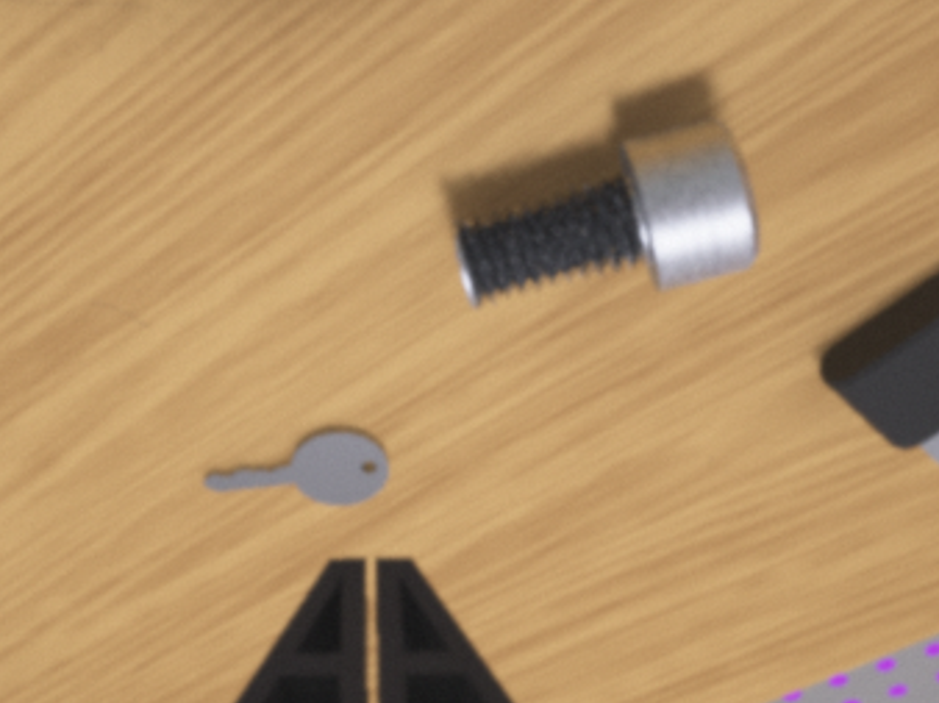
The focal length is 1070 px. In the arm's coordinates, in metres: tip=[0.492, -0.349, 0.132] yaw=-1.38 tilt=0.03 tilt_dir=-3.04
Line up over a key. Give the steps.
Key: at (318, 468)
Where the gripper would land: (365, 131)
Offset right in the image ≈ -0.013 m
Offset up in the image ≈ -0.089 m
Image right, in the arm's axes = (cos(yaw), sin(yaw)) = (cos(-1.38), sin(-1.38)) = (0.190, -0.982)
Image up, in the arm's axes = (-sin(yaw), cos(yaw)) = (0.982, 0.190)
Move = offset right * image right + offset up * image up = -0.013 * (0.190, -0.982) + (-0.089) * (0.982, 0.190) = (-0.090, -0.004) m
New position = tip + move = (0.492, -0.349) + (-0.090, -0.004) = (0.402, -0.353) m
Distance to move = sqrt((-0.090)^2 + (-0.004)^2) = 0.090 m
Lined up to begin with (within 0.02 m)? 0.090 >= 0.02, so no
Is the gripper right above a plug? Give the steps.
Plug: at (934, 365)
Where the gripper would land: (365, 131)
Offset right in the image ≈ 0.125 m
Offset up in the image ≈ -0.052 m
Image right, in the arm's axes = (cos(yaw), sin(yaw)) = (cos(-1.38), sin(-1.38)) = (0.190, -0.982)
Image up, in the arm's axes = (-sin(yaw), cos(yaw)) = (0.982, 0.190)
Move = offset right * image right + offset up * image up = 0.125 * (0.190, -0.982) + (-0.052) * (0.982, 0.190) = (-0.027, -0.133) m
New position = tip + move = (0.492, -0.349) + (-0.027, -0.133) = (0.465, -0.482) m
Distance to move = sqrt((-0.027)^2 + (-0.133)^2) = 0.136 m
Lined up (within 0.02 m)? 0.136 >= 0.02, so no
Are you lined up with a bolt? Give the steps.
Bolt: at (645, 215)
Where the gripper would land: (365, 131)
Offset right in the image ≈ 0.053 m
Offset up in the image ≈ -0.006 m
Image right, in the arm's axes = (cos(yaw), sin(yaw)) = (cos(-1.38), sin(-1.38)) = (0.190, -0.982)
Image up, in the arm's axes = (-sin(yaw), cos(yaw)) = (0.982, 0.190)
Move = offset right * image right + offset up * image up = 0.053 * (0.190, -0.982) + (-0.006) * (0.982, 0.190) = (0.004, -0.053) m
New position = tip + move = (0.492, -0.349) + (0.004, -0.053) = (0.496, -0.402) m
Distance to move = sqrt(0.004^2 + (-0.053)^2) = 0.053 m
Lined up (within 0.02 m)? 0.053 >= 0.02, so no
